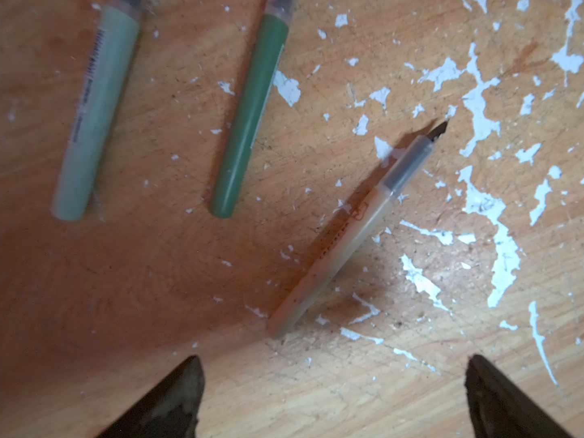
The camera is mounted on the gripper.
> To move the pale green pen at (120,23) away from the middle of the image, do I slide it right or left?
left
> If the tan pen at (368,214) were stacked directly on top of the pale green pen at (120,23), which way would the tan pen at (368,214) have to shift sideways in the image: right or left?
left
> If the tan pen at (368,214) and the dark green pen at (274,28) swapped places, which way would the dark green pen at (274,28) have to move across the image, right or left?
right
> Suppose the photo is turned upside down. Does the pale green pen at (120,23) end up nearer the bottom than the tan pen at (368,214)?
yes
